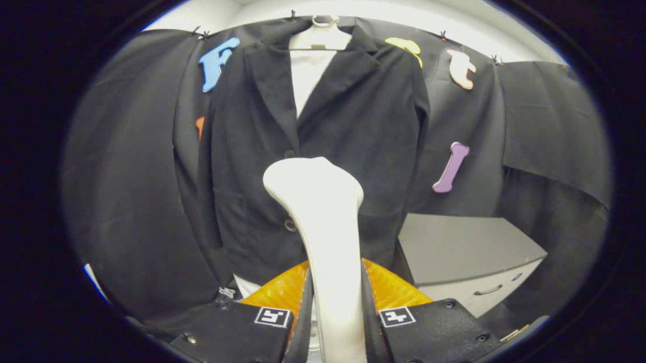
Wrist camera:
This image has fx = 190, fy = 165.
The picture puts the hanging jacket at (259, 149) at a depth of 28.9 cm.
The picture puts the point at (271, 248) at a depth of 31.7 cm.
The picture puts the steamer at (323, 219) at a depth of 12.9 cm.
The picture puts the point at (435, 84) at a depth of 61.3 cm.
The picture puts the point at (255, 173) at a depth of 29.6 cm.
The picture puts the point at (335, 115) at a depth of 27.1 cm.
